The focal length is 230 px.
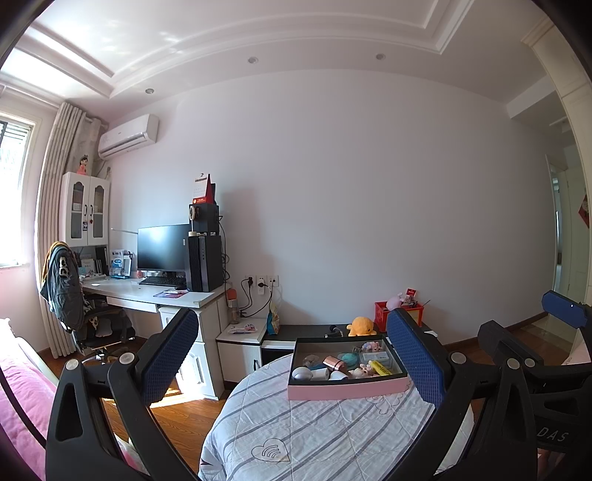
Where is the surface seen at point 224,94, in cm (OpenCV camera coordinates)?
(-60.8, -137.0, 171.8)

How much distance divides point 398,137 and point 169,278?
2202 millimetres

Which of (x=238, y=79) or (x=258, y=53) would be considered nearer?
(x=258, y=53)

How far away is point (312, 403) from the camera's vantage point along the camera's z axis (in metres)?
0.42

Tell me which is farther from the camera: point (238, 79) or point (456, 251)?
point (238, 79)

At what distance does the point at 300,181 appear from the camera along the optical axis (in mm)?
1667

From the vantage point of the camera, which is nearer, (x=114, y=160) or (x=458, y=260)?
(x=458, y=260)

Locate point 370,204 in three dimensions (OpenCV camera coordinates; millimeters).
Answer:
(603, -290, 1623)

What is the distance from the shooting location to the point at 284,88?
65.62 inches

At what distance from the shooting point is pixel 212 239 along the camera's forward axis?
1489 mm

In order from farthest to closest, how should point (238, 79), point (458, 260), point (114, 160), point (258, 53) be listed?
point (114, 160) > point (238, 79) > point (458, 260) > point (258, 53)

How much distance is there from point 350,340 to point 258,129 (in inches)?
66.10

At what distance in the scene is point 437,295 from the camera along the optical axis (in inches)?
61.99

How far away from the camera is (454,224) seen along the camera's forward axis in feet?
5.10

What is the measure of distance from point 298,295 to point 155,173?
1688 millimetres

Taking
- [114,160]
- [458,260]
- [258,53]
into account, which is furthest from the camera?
[114,160]

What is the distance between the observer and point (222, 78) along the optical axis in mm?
1664

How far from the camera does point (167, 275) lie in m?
1.68

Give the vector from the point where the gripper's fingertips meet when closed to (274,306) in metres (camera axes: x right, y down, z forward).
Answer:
(-0.116, 0.419, 1.453)

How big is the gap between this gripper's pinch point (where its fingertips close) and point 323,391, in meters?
0.43

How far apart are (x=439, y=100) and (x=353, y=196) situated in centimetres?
141.0

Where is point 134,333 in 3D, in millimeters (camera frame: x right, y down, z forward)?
(-1297, 749, 1457)

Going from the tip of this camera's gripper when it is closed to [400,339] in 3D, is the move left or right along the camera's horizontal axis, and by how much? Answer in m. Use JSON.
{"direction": "right", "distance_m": 0.052}

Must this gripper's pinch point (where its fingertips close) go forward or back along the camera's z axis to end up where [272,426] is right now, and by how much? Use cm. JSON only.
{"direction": "forward", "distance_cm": 21.4}

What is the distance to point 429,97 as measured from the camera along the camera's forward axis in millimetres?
1537

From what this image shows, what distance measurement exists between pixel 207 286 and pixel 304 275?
701 millimetres

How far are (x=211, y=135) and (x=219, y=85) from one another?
1.895 feet
